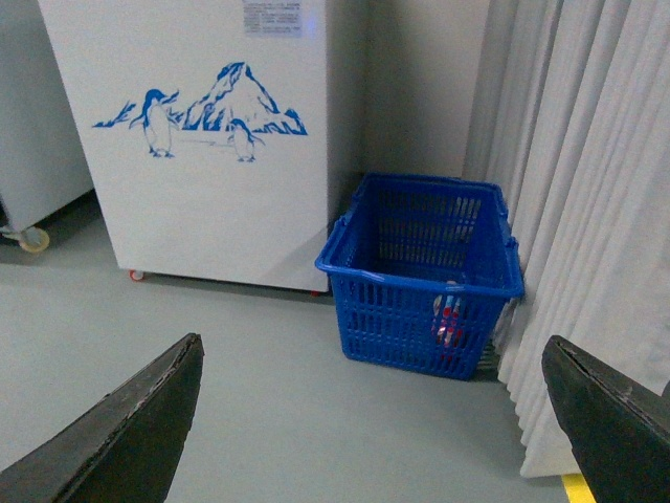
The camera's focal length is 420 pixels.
The range from the camera to the curtain at pixel (586, 190) is 49.8 cm.
Point (107, 435) and point (281, 128) differ in depth, and the closer of them is point (107, 435).
Along the camera's viewing axis, point (572, 145) is 53.2 cm out.
The direct distance between the curtain at pixel (586, 190) and the drink at pixel (447, 320) works out to 31.7 cm.
The distance from the camera to point (565, 309) comes out to 53.3 cm.
The drink at pixel (447, 320) appears at a camera distance of 72.7 cm.
